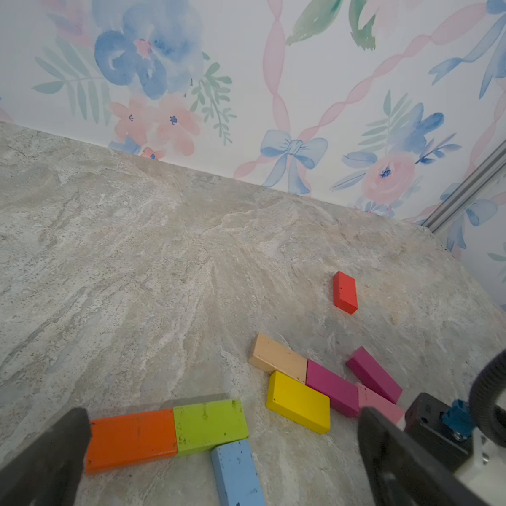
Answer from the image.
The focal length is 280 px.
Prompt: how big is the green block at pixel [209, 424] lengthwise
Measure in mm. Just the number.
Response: 57

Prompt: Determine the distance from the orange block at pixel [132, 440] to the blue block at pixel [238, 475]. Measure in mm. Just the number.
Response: 80

